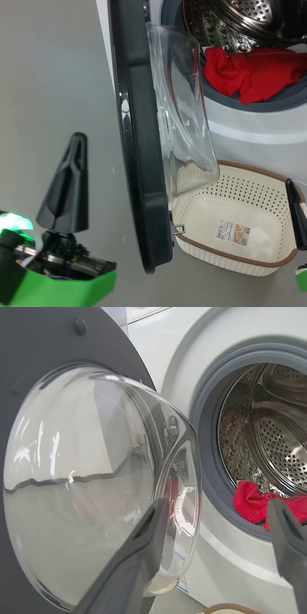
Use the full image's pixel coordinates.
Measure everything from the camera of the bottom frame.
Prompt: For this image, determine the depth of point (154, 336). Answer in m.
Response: Roughly 0.471 m.

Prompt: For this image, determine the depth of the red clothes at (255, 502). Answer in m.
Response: Roughly 0.461 m.

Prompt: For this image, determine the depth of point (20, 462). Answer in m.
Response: Roughly 0.204 m.

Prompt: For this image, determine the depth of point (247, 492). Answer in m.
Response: Roughly 0.486 m.

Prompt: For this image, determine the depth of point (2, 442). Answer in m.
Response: Roughly 0.197 m.

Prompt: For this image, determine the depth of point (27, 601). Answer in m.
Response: Roughly 0.197 m.

